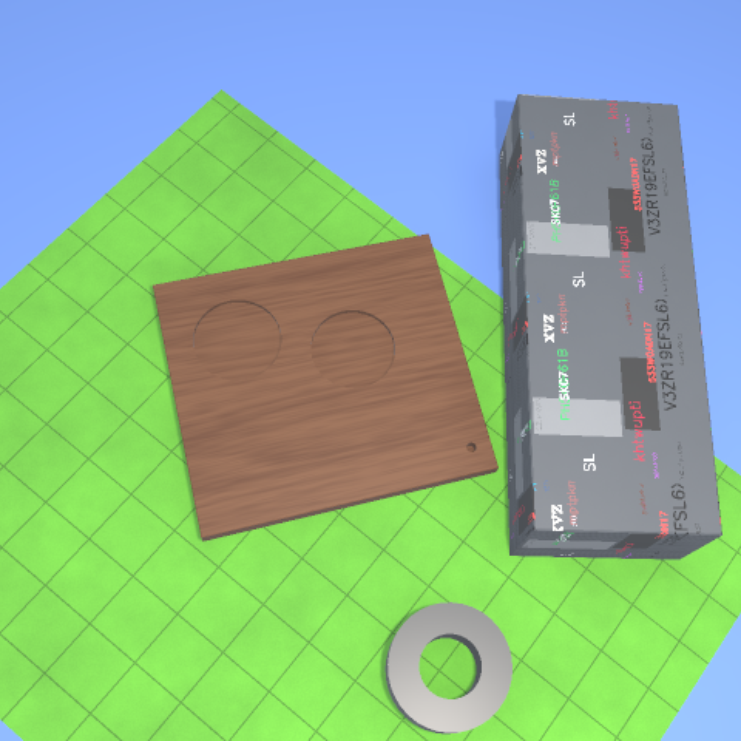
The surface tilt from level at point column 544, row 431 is 0°.
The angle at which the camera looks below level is 69°.
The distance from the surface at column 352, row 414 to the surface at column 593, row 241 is 164mm.
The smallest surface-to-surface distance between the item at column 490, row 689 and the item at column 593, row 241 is 38mm.
